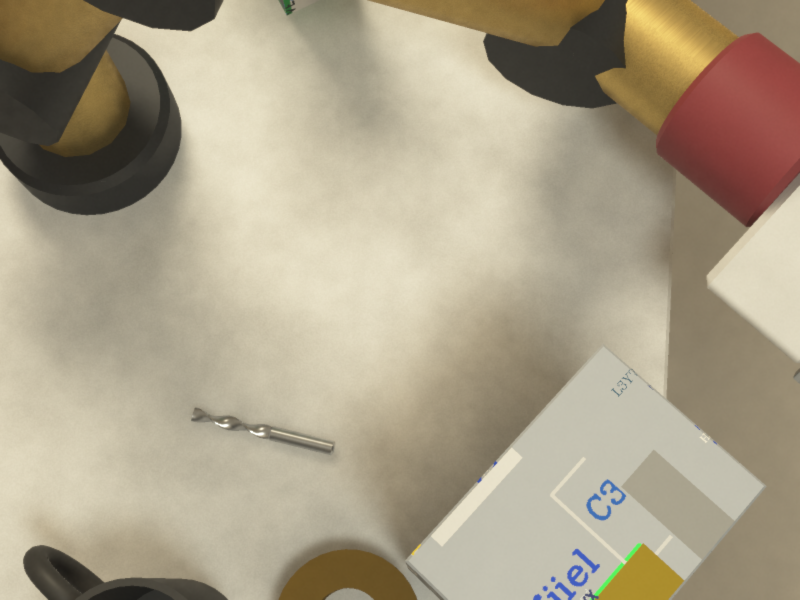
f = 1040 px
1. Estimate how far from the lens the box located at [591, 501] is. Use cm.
31.9
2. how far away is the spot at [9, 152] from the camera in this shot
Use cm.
50.3
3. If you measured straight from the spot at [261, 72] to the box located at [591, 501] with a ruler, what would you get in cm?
32.4
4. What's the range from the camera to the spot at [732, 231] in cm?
133.6
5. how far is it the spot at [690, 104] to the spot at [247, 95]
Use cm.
23.7
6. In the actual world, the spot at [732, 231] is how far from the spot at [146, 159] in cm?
99.7
